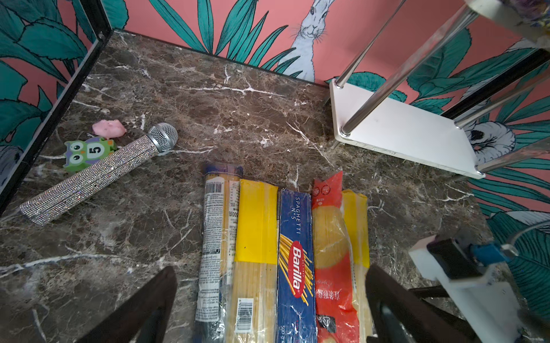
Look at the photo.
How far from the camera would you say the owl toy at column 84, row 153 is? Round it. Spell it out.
thirteen inches
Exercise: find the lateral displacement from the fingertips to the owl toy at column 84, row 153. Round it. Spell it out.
left by twelve inches
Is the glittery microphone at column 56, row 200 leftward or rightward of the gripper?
left
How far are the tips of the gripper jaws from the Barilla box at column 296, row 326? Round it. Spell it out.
eleven inches
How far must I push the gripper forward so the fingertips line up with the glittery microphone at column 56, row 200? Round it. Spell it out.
seven inches
